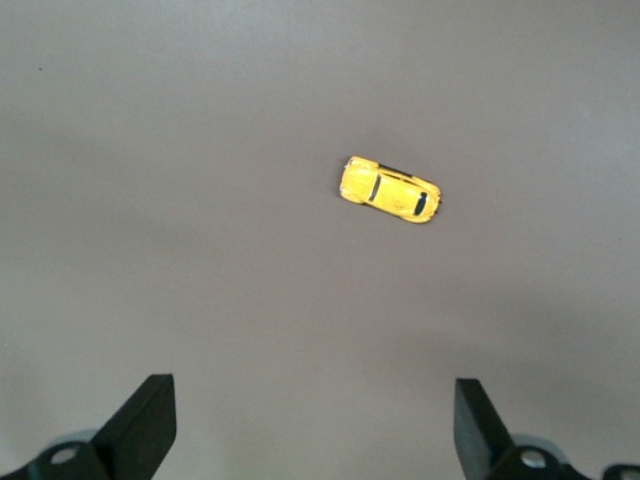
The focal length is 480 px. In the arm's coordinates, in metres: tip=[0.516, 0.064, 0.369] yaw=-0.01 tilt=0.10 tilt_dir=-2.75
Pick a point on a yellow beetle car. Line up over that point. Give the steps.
Yellow beetle car: at (376, 185)
Spot straight below the gripper: (369, 215)
Offset right in the image ≈ 0.009 m
Offset up in the image ≈ 0.037 m
Image right, in the arm's axes = (cos(yaw), sin(yaw)) = (cos(-0.01), sin(-0.01)) = (1.000, -0.010)
Image up, in the arm's axes = (-sin(yaw), cos(yaw)) = (0.010, 1.000)
Move = offset right × image right + offset up × image up = 0.009 × (1.000, -0.010) + 0.037 × (0.010, 1.000) = (0.009, 0.037) m
New position = tip + move = (0.516, 0.064) + (0.009, 0.037) = (0.525, 0.101) m
Length of the move = √(0.009² + 0.037²) = 0.038 m
Already lined up (within 0.02 m)? 0.038 ≥ 0.02, so no
